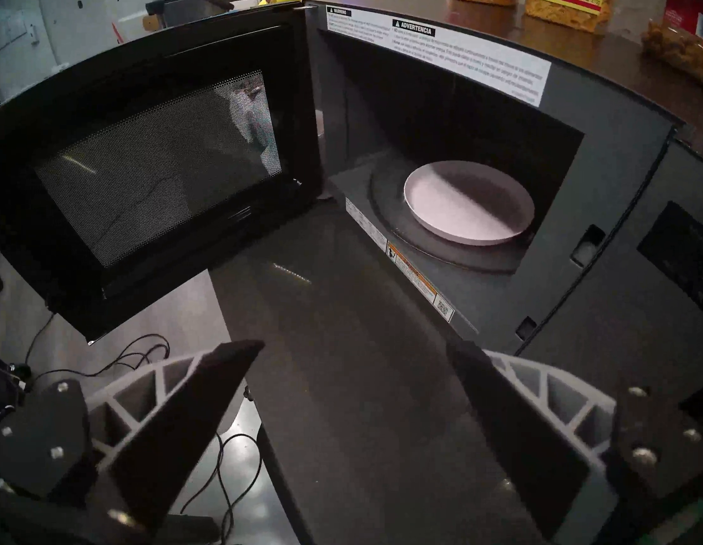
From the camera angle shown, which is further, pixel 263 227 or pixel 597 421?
pixel 263 227

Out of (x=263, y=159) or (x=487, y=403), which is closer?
(x=487, y=403)

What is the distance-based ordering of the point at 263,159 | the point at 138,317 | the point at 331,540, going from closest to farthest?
1. the point at 331,540
2. the point at 263,159
3. the point at 138,317

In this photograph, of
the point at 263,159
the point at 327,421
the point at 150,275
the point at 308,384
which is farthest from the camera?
the point at 263,159

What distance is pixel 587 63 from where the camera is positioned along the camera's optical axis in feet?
0.468

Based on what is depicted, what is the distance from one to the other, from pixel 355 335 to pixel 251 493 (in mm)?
856

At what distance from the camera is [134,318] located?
1.394m

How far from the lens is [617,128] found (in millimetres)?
132

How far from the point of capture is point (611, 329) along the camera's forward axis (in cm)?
14.7

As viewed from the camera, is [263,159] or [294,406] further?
[263,159]

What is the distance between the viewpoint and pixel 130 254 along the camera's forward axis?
1.184ft

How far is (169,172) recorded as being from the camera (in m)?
0.345

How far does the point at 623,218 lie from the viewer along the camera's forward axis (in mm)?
123

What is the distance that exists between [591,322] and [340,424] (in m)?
0.249

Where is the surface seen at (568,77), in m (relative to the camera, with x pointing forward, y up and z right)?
(0.143, 0.106, 0.119)

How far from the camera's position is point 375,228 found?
436 millimetres

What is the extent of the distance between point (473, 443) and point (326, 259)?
30.0cm

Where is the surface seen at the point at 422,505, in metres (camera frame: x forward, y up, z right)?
(0.262, -0.217, 0.066)

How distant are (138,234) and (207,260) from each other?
102mm

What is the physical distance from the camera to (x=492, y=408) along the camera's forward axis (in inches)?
3.34

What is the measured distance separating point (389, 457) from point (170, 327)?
4.547 feet

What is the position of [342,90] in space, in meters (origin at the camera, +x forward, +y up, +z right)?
(0.425, 0.264, -0.012)

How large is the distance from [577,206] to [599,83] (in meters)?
0.072
